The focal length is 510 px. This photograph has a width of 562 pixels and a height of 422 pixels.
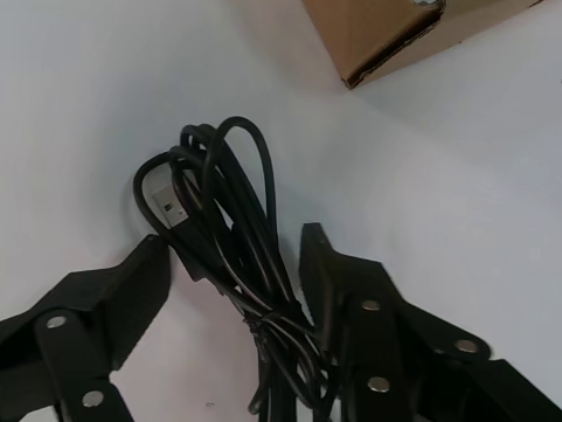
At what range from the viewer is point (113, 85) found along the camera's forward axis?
15.7 cm

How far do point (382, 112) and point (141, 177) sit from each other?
9.1 centimetres

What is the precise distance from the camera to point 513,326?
7.75 inches

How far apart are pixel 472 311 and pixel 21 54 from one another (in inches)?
6.87

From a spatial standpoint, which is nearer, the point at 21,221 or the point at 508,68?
the point at 21,221

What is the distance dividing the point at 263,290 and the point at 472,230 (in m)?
0.09

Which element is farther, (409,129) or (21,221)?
(409,129)

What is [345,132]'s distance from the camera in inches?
7.30

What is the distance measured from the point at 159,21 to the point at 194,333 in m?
0.10

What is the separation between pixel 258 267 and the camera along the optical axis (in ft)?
0.50

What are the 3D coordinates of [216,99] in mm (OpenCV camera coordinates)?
(-22, -37, 170)

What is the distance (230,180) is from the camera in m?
0.16

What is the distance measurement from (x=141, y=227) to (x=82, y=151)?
3.0 cm

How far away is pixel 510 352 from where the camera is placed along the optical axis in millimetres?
194

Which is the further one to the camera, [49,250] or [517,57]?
[517,57]

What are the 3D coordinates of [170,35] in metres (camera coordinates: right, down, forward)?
(-0.037, -0.058, 0.167)

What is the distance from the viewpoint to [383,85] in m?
0.20

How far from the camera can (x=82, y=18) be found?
0.16m

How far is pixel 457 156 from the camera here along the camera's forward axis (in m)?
0.20

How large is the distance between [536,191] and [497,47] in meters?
0.06

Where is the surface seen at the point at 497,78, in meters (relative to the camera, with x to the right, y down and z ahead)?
(0.082, -0.051, 0.214)
